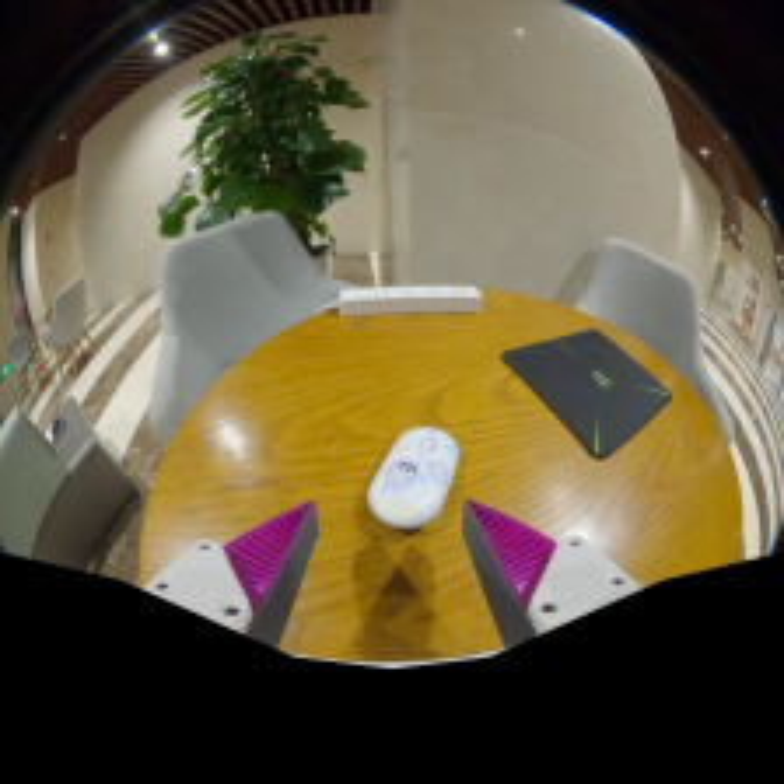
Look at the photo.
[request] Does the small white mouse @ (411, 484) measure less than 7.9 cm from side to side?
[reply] yes
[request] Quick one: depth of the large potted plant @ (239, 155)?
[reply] 86.7 cm
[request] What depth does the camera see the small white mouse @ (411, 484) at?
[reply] 23.4 cm
